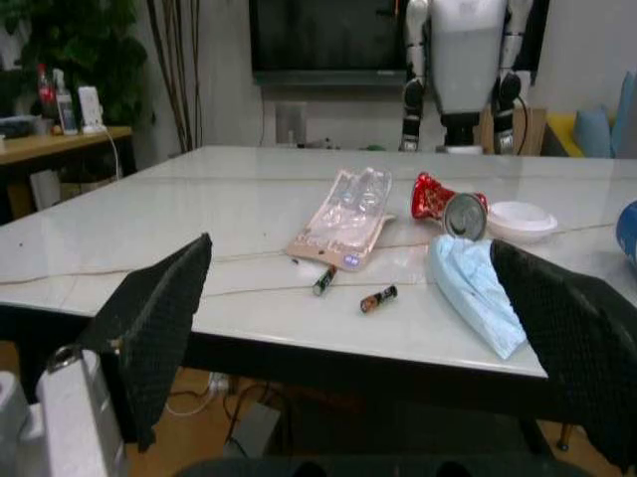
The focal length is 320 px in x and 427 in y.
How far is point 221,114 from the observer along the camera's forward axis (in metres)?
2.711

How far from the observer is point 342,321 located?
0.933 feet

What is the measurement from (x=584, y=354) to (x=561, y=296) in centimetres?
1.2

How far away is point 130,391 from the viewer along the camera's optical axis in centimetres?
7.0

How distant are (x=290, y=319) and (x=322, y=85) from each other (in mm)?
2443

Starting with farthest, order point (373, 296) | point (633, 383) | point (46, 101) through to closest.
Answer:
point (46, 101), point (373, 296), point (633, 383)

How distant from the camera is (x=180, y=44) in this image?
2.392m

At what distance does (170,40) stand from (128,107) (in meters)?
0.582

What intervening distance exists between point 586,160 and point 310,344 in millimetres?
902

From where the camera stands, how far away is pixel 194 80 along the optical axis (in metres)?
2.641

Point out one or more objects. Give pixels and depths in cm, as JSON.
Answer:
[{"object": "pale blue mask", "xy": [476, 292], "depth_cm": 29.5}]

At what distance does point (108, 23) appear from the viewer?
7.459ft

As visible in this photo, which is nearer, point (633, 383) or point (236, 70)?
point (633, 383)

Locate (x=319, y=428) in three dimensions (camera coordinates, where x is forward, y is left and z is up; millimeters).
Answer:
(1086, -17, -475)

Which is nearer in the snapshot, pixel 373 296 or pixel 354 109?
pixel 373 296

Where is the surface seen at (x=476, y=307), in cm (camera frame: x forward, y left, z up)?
(27.5, -13.8, -4.3)

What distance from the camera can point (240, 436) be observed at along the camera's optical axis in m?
1.116

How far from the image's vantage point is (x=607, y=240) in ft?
1.309
